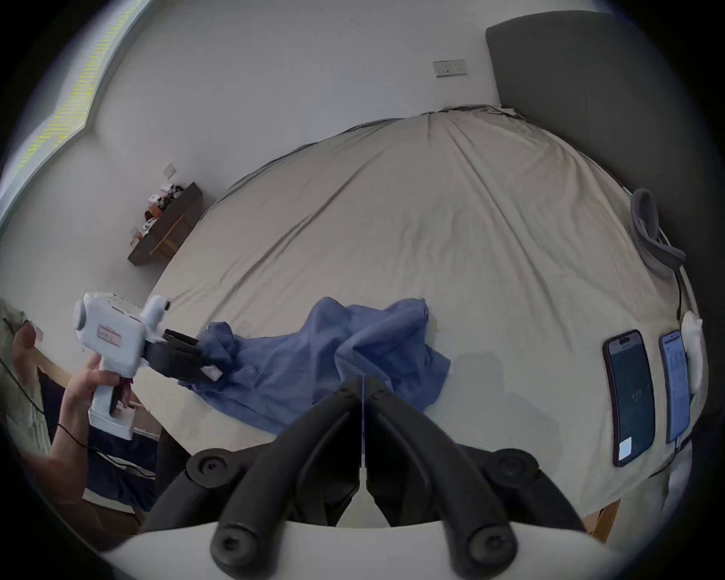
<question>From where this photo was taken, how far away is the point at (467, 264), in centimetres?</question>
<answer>approx. 27 cm</answer>
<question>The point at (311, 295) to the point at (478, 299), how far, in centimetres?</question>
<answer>approx. 25 cm</answer>
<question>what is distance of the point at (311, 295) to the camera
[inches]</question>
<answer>approx. 13 in</answer>
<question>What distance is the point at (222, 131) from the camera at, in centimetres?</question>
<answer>approx. 99 cm</answer>
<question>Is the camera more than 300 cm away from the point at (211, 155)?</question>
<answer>no</answer>
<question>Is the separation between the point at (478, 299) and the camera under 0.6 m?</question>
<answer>yes</answer>
